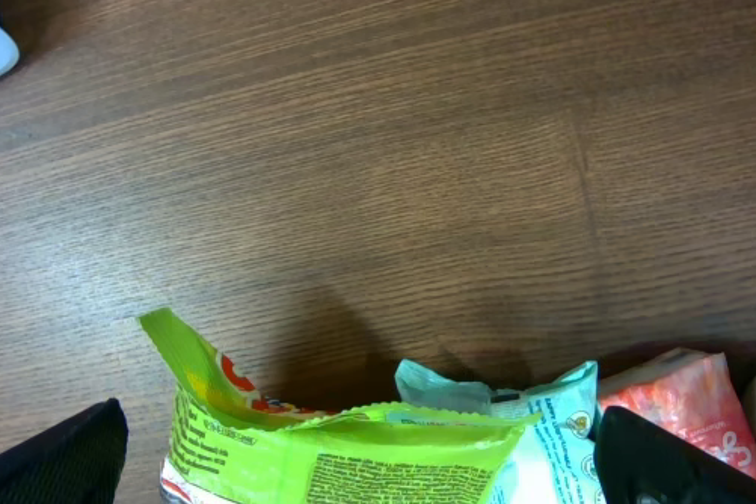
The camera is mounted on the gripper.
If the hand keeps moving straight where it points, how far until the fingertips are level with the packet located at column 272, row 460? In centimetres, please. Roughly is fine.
Approx. 4 centimetres

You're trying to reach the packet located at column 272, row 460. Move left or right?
Left

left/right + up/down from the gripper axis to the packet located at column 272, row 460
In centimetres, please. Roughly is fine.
Left: 3 centimetres, down: 6 centimetres

